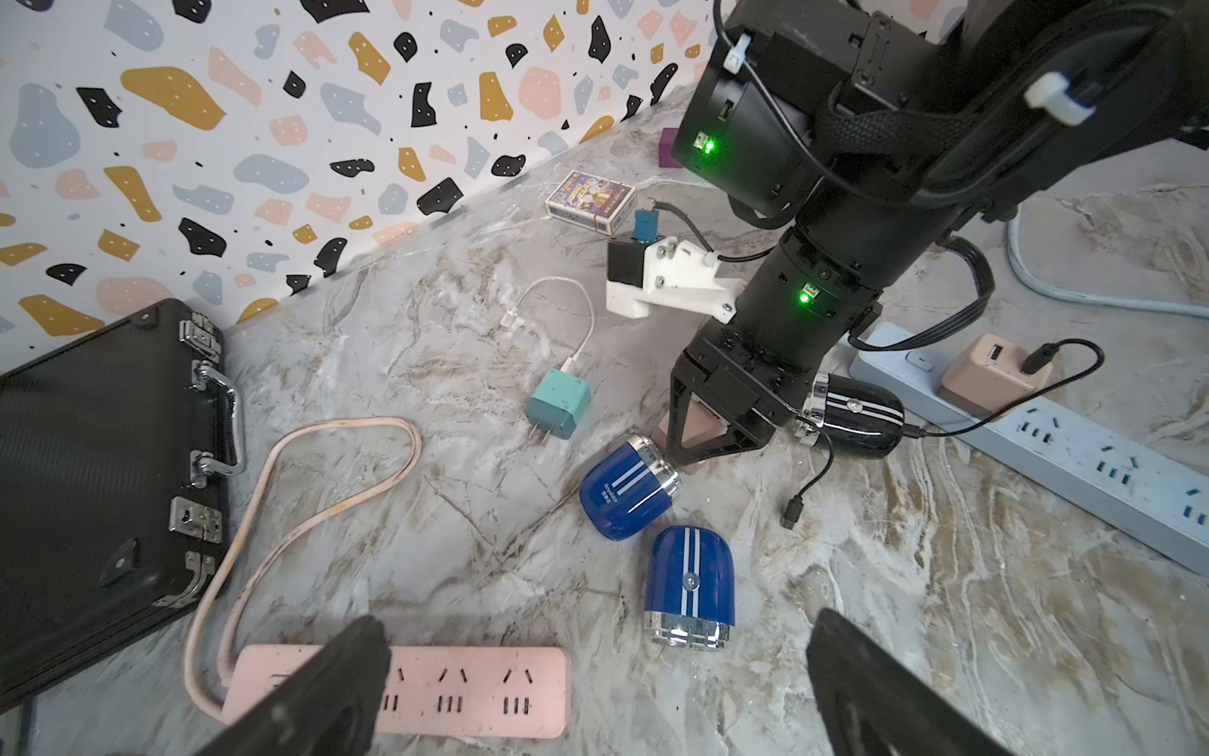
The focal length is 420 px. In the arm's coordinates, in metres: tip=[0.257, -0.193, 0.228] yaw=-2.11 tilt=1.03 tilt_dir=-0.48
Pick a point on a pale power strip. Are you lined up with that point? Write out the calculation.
Pale power strip: pixel (493, 691)
Going straight down, the gripper lands at: (635, 662)
Error right in the image: about -0.086 m
Error up in the image: about -0.014 m
Image right, in the arm's axes = (cos(yaw), sin(yaw)) = (cos(-2.11), sin(-2.11)) = (-0.513, -0.858)
Image up, in the arm's axes = (-sin(yaw), cos(yaw)) = (0.858, -0.513)
Move = error right * image right + error up * image up = -0.086 * (-0.513, -0.858) + (-0.014) * (0.858, -0.513) = (0.032, 0.081) m
Goal = tip + move = (0.257, -0.193) + (0.032, 0.081) = (0.289, -0.112) m
Length of the move = sqrt(0.032^2 + 0.081^2) = 0.087 m
Lined up (within 0.02 m)? 0.087 >= 0.02, so no
